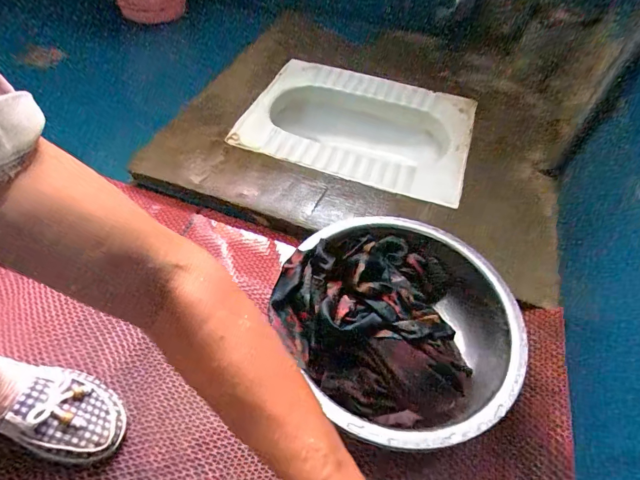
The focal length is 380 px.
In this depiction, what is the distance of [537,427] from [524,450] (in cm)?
3.5

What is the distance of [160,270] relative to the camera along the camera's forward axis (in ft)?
0.821

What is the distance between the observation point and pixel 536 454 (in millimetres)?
478

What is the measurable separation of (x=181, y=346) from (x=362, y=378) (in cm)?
25.2

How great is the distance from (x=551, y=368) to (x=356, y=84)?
711mm

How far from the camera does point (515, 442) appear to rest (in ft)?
1.643

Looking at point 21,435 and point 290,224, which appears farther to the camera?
point 290,224

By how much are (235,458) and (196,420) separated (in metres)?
0.070

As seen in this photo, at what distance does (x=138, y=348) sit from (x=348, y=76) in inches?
29.34

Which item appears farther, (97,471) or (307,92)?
(307,92)

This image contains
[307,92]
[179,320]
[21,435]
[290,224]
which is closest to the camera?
[179,320]

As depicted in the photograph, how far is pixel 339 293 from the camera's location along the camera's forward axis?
493 millimetres

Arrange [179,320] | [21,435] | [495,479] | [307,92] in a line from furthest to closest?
[307,92], [495,479], [21,435], [179,320]

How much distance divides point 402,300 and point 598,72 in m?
0.563

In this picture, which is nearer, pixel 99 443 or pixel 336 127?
pixel 99 443

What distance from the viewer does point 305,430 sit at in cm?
24.9

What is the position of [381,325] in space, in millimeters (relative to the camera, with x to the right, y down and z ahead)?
(75, 105, 469)

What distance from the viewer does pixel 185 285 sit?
25.8 cm

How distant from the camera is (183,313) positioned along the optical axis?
10.02 inches

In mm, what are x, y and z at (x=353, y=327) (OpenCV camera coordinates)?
(40, 106, 459)

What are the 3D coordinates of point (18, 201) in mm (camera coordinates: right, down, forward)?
(-167, -22, 212)

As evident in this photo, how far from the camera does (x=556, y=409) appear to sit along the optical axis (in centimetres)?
50.0

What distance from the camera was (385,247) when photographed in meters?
0.588
